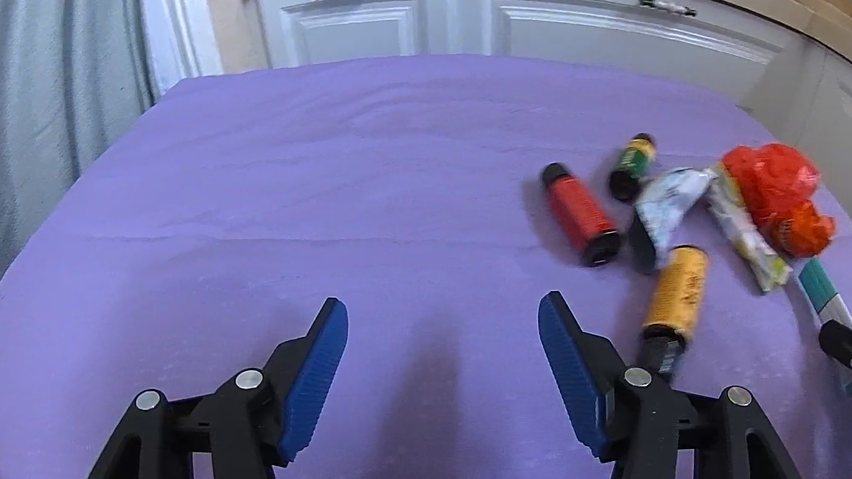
Question: Which lies at the greater depth: the red bottle at x=581, y=214 or the green-labelled bottle at x=633, y=165? Reply in plain English.
Answer: Between the red bottle at x=581, y=214 and the green-labelled bottle at x=633, y=165, the more distant from the lens is the green-labelled bottle.

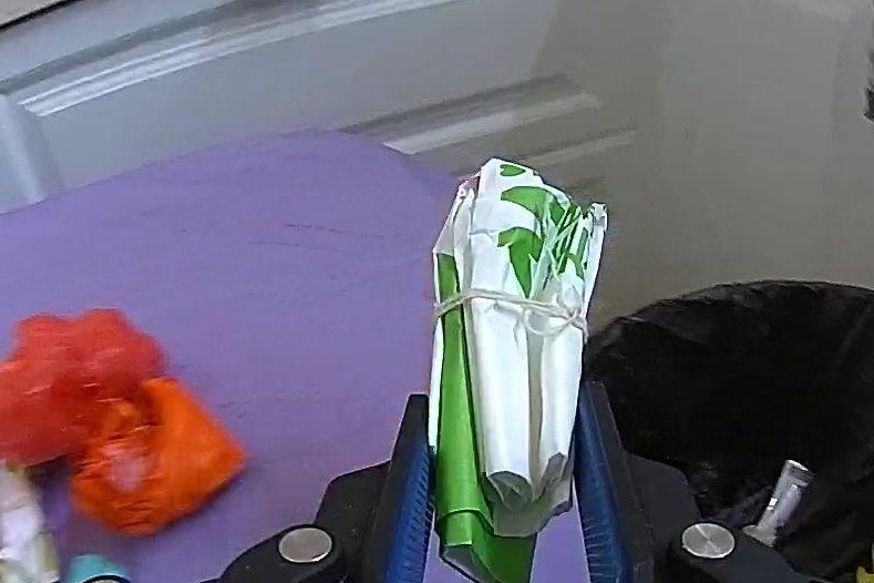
Question: Which lies at the greater depth: the purple table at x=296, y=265 or the green-and-white wrapper roll? Reply in plain English.
Answer: Between the purple table and the green-and-white wrapper roll, the more distant from the lens is the purple table.

